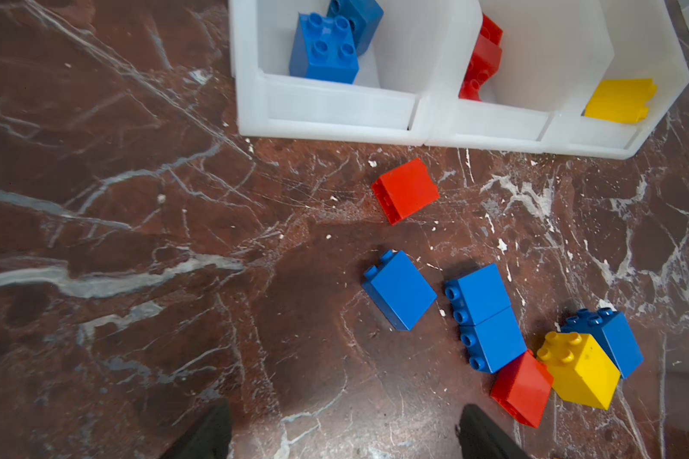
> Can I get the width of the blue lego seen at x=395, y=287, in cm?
3.5 centimeters
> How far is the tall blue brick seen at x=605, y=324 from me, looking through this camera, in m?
0.222 meters
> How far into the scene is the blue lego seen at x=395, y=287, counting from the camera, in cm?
18.5 centimeters
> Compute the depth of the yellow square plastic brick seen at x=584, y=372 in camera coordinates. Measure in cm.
20.5 centimeters
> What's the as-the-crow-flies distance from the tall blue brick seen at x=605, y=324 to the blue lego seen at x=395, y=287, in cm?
17.3 centimeters
